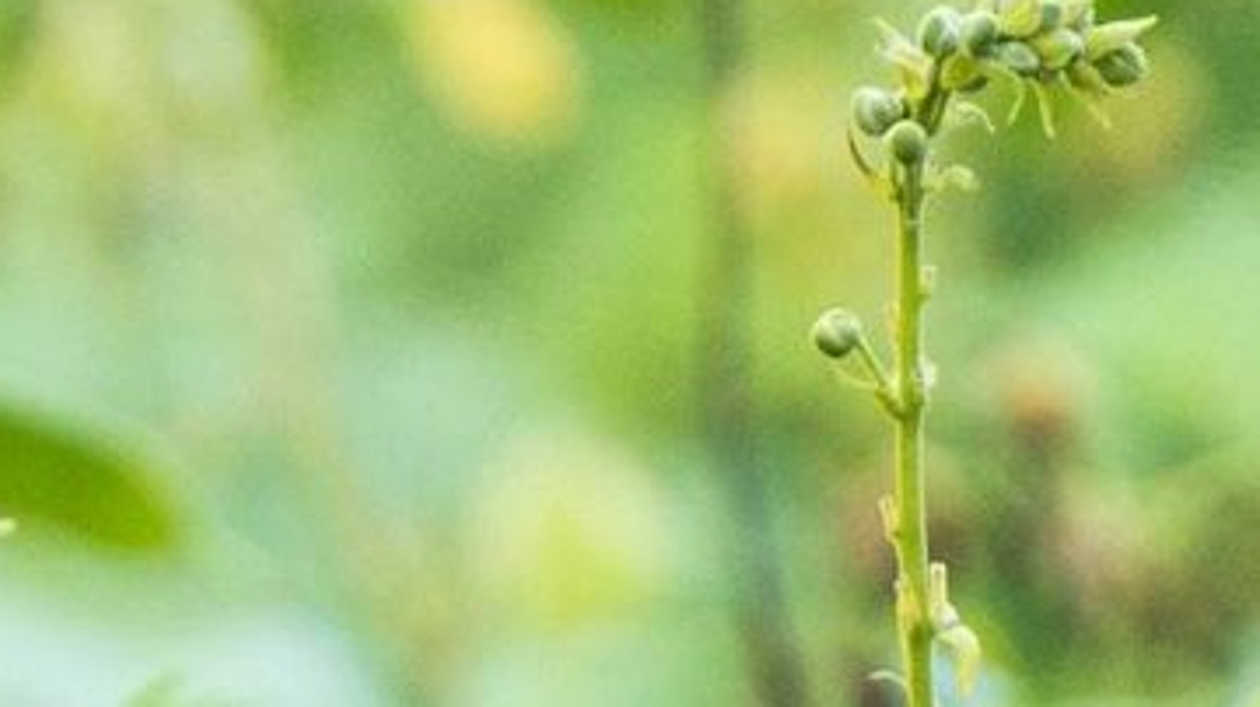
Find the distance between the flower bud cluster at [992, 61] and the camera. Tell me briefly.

585 mm from the camera.

